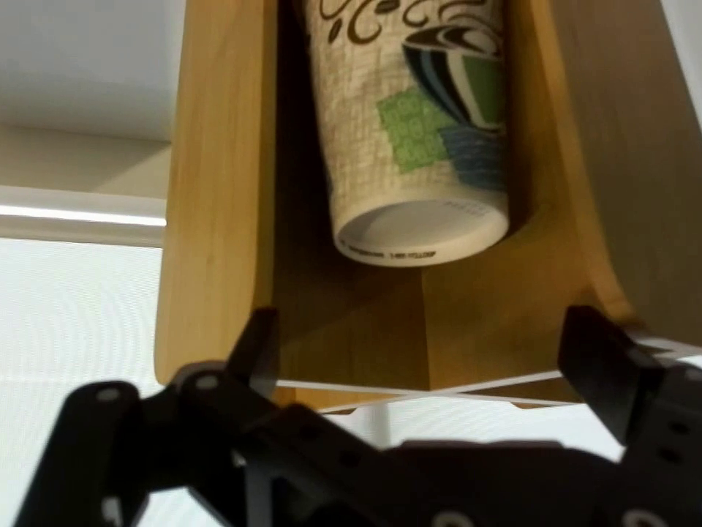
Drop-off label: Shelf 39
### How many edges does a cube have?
Twelve edges

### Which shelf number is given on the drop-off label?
Shelf 39

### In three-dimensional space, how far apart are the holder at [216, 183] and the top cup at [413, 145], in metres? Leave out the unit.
0.073

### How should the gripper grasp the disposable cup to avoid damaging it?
Gently, without crushing its sides.

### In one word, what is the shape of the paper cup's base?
Round

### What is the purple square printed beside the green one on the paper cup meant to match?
No square is purple; it is blue.

